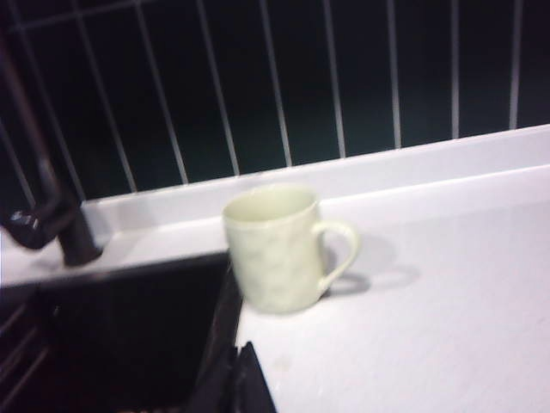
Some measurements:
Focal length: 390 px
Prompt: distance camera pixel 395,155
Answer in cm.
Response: About 54.2 centimeters.

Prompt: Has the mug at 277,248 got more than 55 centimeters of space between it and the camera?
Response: No.

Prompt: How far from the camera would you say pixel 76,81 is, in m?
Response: About 0.524 meters.

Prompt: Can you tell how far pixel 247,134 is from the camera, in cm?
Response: About 54.8 centimeters.

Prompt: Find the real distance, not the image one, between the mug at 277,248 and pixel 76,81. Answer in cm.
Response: About 39.4 centimeters.

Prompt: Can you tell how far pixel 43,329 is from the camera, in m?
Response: About 0.461 meters.

